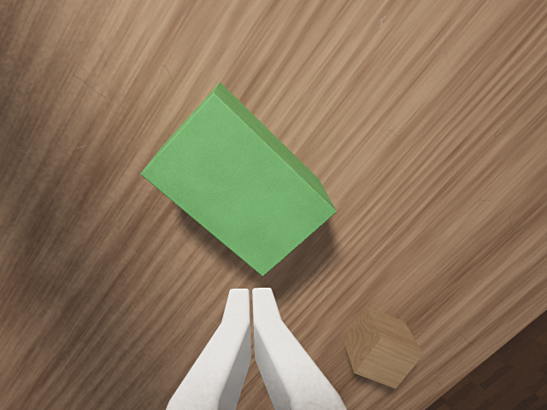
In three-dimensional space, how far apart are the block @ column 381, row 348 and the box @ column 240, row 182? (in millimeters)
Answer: 186 millimeters
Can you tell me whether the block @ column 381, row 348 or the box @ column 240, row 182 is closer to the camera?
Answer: the box
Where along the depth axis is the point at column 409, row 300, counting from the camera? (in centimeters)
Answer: 35.3 centimeters
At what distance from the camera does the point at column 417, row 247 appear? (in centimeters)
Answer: 33.3 centimeters
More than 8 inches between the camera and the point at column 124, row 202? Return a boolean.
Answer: true
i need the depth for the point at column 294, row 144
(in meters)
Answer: 0.292 meters
